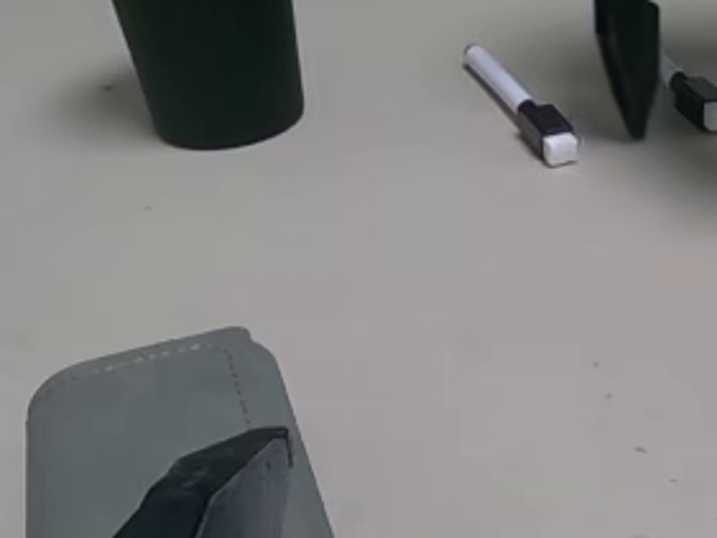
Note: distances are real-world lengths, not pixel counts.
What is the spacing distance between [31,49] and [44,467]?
373 millimetres

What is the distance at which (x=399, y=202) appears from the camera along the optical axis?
356 mm

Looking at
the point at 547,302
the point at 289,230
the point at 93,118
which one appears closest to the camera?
the point at 547,302

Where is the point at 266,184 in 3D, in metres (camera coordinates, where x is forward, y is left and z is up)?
(0.382, 0.032, 0.030)

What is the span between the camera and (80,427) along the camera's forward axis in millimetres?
229

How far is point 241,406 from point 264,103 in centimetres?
20.5

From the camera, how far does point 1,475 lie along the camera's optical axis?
259 mm

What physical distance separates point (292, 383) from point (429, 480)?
5.7cm

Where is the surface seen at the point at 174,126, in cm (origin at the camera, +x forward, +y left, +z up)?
(41.4, 7.0, 5.4)

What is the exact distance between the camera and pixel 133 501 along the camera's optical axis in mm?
207

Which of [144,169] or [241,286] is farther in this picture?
[144,169]

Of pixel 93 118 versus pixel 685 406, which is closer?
pixel 685 406

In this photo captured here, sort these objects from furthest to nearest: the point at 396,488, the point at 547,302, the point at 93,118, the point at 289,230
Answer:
the point at 93,118, the point at 289,230, the point at 547,302, the point at 396,488

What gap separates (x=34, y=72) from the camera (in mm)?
517

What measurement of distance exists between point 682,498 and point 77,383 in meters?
0.14

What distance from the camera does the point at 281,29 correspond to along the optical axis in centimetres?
40.7

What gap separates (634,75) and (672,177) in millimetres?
40

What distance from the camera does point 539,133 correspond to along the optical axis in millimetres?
367

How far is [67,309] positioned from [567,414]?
162mm

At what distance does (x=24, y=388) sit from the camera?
0.29m

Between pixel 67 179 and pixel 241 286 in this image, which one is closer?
pixel 241 286

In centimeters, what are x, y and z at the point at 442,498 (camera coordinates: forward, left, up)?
(22.8, -1.9, -5.3)

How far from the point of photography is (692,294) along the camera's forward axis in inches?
11.17
